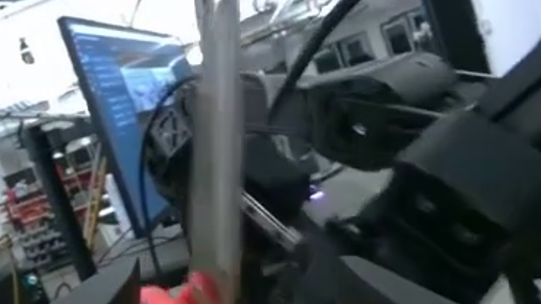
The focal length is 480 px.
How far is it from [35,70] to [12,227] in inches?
69.00

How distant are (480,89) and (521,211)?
5.03 inches

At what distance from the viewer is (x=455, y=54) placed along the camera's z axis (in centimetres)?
63.8

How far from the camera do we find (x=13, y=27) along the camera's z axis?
467.0 centimetres

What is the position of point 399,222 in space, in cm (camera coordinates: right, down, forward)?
(5.3, 3.0, 20.7)

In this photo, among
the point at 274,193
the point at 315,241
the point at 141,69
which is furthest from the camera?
the point at 141,69

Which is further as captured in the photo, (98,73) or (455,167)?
(98,73)

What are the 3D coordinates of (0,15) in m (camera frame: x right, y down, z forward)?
(-2.716, -1.392, 4.526)

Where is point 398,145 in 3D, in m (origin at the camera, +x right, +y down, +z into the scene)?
(0.064, -0.003, 0.258)

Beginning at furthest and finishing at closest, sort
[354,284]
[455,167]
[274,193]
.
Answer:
[274,193] → [455,167] → [354,284]

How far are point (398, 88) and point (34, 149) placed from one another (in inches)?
41.65

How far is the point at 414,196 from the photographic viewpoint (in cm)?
19.5

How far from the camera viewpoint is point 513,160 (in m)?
0.177

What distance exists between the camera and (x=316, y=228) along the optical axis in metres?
0.212

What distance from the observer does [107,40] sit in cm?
111.9

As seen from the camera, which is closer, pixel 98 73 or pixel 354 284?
pixel 354 284

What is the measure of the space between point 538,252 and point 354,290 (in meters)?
0.110

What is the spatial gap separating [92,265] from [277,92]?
0.918 meters

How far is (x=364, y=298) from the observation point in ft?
0.307

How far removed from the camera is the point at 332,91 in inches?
11.07

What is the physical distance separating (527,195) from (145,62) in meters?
1.220

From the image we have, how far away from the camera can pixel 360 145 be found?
271mm
